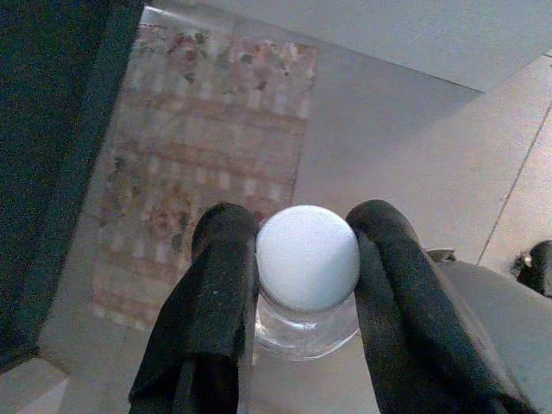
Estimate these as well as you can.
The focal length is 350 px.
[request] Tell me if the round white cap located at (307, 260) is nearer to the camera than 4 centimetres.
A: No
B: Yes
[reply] A
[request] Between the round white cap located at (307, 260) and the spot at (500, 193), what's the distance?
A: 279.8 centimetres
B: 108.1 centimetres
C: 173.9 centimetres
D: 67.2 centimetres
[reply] D
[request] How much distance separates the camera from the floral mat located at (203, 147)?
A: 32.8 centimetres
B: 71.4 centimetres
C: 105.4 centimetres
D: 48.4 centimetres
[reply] B
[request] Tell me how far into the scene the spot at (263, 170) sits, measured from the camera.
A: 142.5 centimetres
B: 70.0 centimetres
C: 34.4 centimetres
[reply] B
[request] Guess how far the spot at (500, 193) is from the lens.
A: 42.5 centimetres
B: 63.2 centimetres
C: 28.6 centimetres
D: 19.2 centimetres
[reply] B
